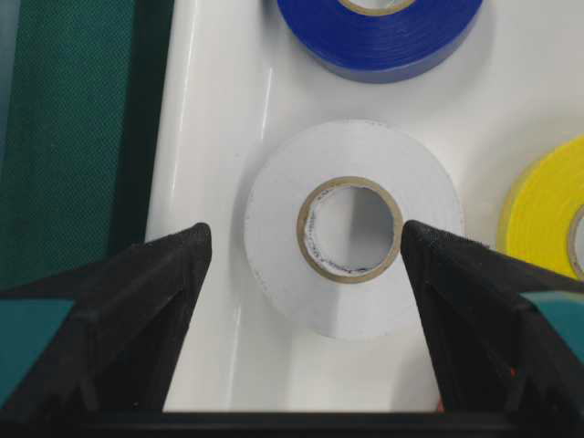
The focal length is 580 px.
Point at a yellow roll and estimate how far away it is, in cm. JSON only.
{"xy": [544, 201], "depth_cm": 18.6}
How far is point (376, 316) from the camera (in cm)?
19.8
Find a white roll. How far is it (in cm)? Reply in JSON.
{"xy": [338, 294], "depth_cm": 20.1}
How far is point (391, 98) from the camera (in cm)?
21.4
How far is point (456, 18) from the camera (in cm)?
19.1
